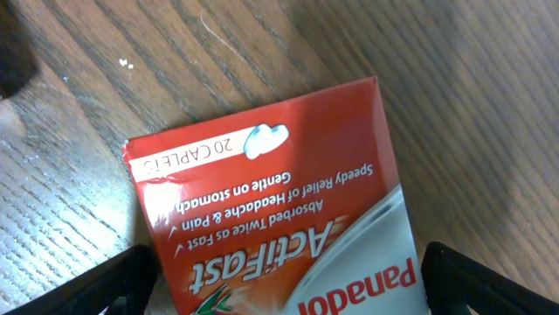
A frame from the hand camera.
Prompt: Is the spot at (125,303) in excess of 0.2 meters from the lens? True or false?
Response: false

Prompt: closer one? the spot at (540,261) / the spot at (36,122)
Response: spot at (36,122)

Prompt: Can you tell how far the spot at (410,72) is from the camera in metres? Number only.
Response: 0.116

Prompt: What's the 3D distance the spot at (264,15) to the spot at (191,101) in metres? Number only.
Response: 0.041

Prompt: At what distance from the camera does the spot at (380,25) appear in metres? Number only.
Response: 0.112

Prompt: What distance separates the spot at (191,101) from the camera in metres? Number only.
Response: 0.100

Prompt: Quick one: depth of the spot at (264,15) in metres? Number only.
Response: 0.103

